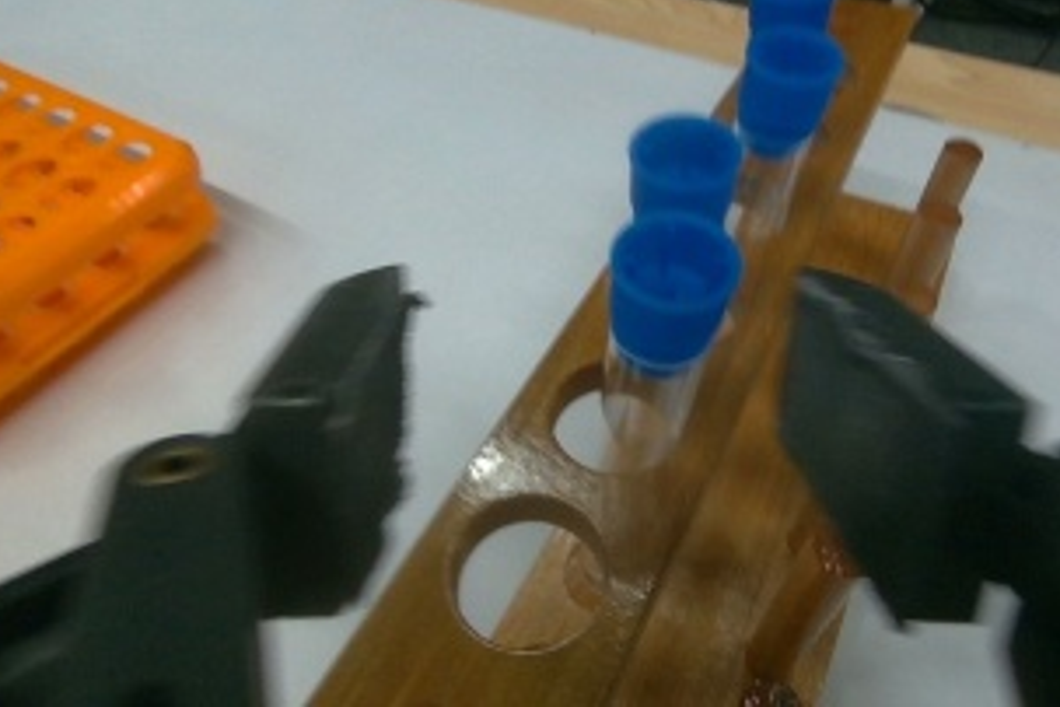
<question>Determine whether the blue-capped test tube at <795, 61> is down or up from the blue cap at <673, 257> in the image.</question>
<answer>up</answer>
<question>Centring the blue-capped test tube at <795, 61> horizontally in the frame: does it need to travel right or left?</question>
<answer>left</answer>
